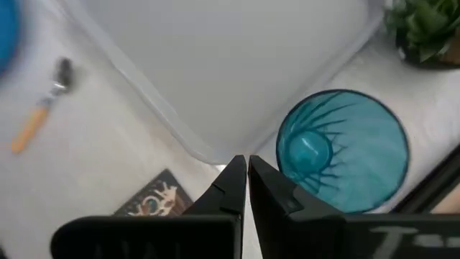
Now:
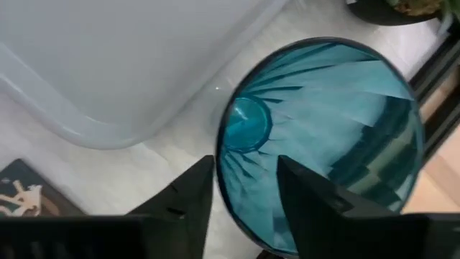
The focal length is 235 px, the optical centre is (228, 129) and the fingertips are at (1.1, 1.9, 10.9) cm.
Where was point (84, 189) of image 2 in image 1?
[200, 191]
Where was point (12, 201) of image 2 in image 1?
[161, 194]
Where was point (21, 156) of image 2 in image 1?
[167, 167]
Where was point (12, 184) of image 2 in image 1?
[162, 184]
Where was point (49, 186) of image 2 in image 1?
[181, 188]
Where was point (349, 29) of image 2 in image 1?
[407, 75]
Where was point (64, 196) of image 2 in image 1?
[187, 195]
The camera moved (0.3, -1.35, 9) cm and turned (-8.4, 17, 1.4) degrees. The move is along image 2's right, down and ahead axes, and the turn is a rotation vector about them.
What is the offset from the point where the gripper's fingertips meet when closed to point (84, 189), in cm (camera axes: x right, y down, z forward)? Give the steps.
Same point in image 1: (200, 191)
Lens distortion: small
With the camera's turn undone = (200, 191) rotated by (8.4, -17, -1.4) degrees = (128, 160)
Shift in x = 128 - 84 = 44 px
Pixels from centre = 128 - 228 = -100 px
Depth = (focal length * move right - pixels from centre * move ahead) / shift = (235 * 0.3 - (-100) * 9) / 44 = (70.5 - (-900)) / 44 = 970.5 / 44 = 22.1 cm
Right of the camera ~ -13.8 cm
Down from the camera ~ 5.6 cm
From the fingertips = (right, down, depth) - fingertips = (-13.8, 5.6, 22.1) - (1.1, 1.9, 10.9) = (-14.9, 3.7, 11.2) cm
Would closing now pinch that exact spot? no
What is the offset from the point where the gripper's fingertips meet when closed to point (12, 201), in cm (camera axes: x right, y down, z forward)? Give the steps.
Same point in image 1: (161, 194)
Lens distortion: small
With the camera's turn undone = (161, 194) rotated by (8.4, -17, -1.4) degrees = (81, 167)
Shift in x = 81 - 12 = 69 px
Pixels from centre = 81 - 228 = -147 px
Depth = (focal length * move right - pixels from centre * move ahead) / shift = (235 * 0.3 - (-147) * 9) / 69 = (70.5 - (-1323)) / 69 = 1393.5 / 69 = 20.2 cm
Right of the camera ~ -18.8 cm
Down from the camera ~ 6.2 cm
From the fingertips = (right, down, depth) - fingertips = (-18.8, 6.2, 20.2) - (1.1, 1.9, 10.9) = (-19.9, 4.3, 9.3) cm
Would closing now pinch that exact spot? no
